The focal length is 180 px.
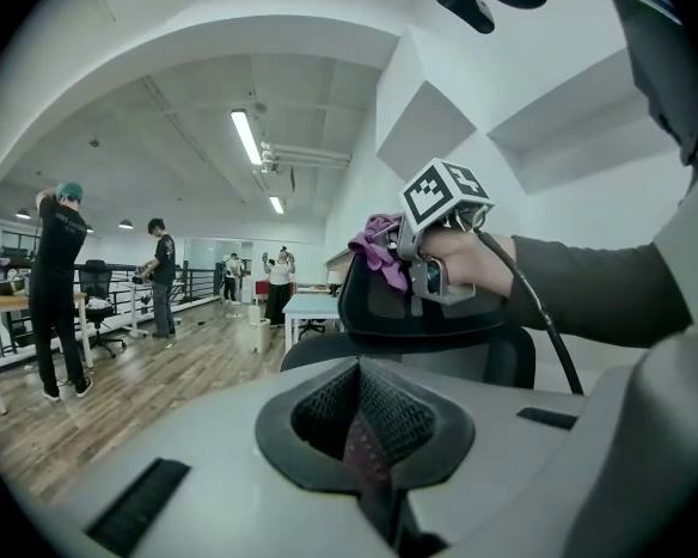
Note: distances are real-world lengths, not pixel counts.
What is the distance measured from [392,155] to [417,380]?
80.7 centimetres

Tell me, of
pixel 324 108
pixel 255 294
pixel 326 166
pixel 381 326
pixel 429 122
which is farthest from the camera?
pixel 255 294

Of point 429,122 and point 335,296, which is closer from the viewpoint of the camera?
point 429,122

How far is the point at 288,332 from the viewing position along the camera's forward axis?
60.40 inches

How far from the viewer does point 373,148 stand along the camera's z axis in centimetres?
140.3

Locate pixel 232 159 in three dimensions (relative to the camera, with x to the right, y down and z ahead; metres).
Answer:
(-2.292, -2.298, 2.744)

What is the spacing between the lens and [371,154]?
146.6cm

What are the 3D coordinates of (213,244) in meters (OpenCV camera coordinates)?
(-3.750, -0.923, 4.261)

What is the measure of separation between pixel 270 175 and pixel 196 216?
2.79 m

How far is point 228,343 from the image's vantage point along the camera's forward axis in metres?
2.33

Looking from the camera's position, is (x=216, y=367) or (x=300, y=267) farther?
(x=300, y=267)

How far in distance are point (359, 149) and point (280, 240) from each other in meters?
3.43

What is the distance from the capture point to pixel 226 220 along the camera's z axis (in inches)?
162.50

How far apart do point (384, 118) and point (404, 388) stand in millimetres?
896

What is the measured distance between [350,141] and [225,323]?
396.6 cm

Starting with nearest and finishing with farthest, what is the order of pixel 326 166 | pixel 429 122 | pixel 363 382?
pixel 363 382 → pixel 429 122 → pixel 326 166

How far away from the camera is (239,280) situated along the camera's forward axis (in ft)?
15.14

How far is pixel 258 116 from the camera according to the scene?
1.80m

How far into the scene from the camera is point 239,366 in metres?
1.79

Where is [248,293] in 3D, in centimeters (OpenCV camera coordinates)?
(-284.2, 42.0, 471.1)

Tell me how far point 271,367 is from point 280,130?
3.29 meters

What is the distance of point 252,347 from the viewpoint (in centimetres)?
222.9

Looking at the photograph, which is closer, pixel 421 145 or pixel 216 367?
pixel 421 145
